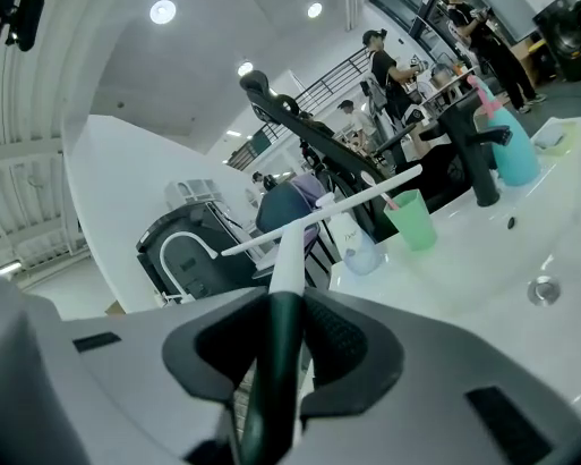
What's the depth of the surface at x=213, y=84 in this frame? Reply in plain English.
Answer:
Judging by eye, the surface at x=213, y=84 is 3.42 meters from the camera.
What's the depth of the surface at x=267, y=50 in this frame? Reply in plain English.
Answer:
Judging by eye, the surface at x=267, y=50 is 3.18 meters from the camera.
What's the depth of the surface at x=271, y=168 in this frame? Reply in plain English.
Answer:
Judging by eye, the surface at x=271, y=168 is 5.45 meters from the camera.
